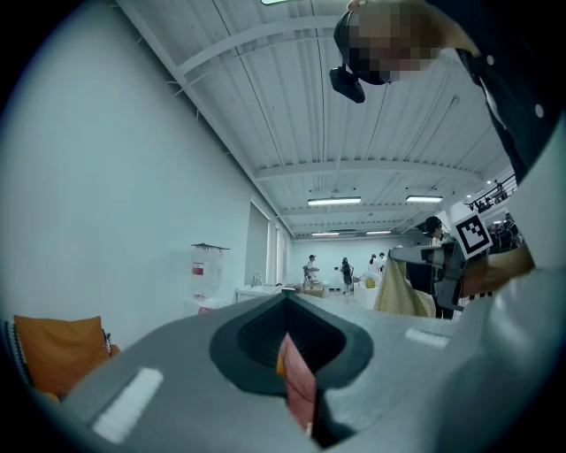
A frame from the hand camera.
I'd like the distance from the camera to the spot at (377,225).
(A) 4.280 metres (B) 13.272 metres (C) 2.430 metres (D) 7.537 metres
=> A
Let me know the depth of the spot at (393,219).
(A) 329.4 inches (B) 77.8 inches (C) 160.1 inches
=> C
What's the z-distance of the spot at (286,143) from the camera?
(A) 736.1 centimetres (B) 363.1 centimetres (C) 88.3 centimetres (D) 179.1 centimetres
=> D
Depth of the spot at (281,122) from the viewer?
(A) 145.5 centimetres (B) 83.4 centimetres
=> A
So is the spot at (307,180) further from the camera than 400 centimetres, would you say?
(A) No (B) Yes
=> A
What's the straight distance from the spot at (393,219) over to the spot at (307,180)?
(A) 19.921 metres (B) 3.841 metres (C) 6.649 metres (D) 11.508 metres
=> B
